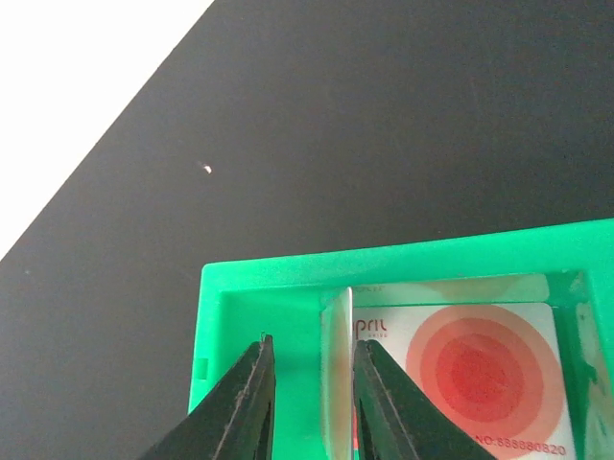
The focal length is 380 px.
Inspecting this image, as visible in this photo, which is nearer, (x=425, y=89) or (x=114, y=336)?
(x=425, y=89)

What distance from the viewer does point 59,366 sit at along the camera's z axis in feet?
0.97

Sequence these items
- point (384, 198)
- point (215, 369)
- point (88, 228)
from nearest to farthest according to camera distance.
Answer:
point (215, 369) < point (384, 198) < point (88, 228)

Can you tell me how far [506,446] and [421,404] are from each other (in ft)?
0.32

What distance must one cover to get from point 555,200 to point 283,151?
0.484 feet

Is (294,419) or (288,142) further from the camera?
(288,142)

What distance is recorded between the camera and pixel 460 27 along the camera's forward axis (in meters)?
0.20

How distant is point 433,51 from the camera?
0.657 ft

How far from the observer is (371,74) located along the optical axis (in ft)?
0.71

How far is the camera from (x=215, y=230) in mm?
248

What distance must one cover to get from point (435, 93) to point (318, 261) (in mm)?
130

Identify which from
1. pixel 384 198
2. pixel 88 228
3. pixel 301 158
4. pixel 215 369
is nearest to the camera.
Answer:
pixel 215 369

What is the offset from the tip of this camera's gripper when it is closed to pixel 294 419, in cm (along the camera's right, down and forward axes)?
(-0.6, 4.3, 5.6)

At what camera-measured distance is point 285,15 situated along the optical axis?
27.0cm

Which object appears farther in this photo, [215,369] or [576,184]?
[576,184]

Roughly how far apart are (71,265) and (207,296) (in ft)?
0.86

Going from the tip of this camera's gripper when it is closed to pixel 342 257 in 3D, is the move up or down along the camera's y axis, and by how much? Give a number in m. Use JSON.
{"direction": "up", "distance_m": 0.026}

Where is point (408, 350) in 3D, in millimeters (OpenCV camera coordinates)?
(43, 49, 155)

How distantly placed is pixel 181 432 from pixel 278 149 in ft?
0.66

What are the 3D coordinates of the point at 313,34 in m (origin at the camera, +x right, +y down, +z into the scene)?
(0.007, -0.133, 0.251)

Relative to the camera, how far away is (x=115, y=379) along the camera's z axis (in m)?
0.26

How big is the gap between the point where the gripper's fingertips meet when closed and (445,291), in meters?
0.05

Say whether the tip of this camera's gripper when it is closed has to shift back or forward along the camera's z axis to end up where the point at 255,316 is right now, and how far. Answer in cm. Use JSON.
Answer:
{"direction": "forward", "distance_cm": 4.2}

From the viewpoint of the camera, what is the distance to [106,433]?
9.81 inches

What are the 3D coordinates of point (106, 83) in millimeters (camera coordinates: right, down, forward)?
(-177, -133, 335)

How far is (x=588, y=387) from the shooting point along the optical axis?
101mm

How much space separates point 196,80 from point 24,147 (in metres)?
0.18
